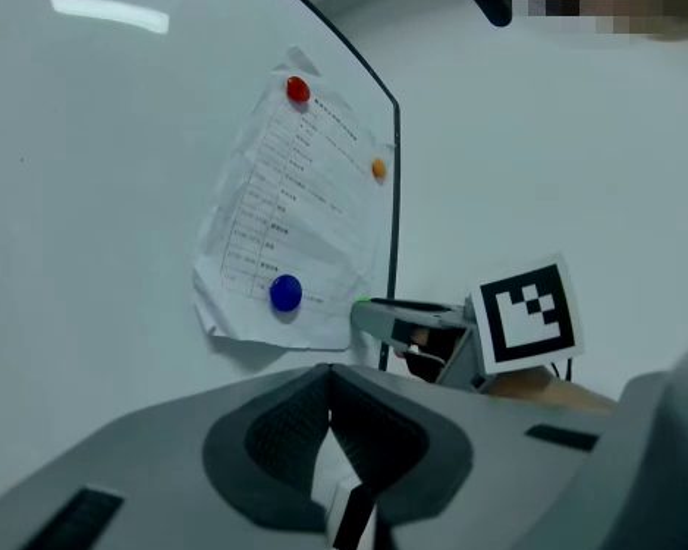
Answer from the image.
Q: Given pixel (531, 251) and pixel (368, 189), return the one closer to the camera.
A: Pixel (368, 189)
Q: Given pixel (390, 235) and pixel (292, 320), return the one closer to the camera.
A: Pixel (292, 320)
Q: Given pixel (445, 115) and pixel (151, 226), return the one closer to the camera.
A: Pixel (151, 226)
Q: Not the pixel distance, the real one: how far is pixel (151, 226) from pixel (390, 235), in millimeters?
A: 289 mm
Q: Looking at this photo, what's the depth of pixel (204, 173), in millimeters?
A: 123 mm
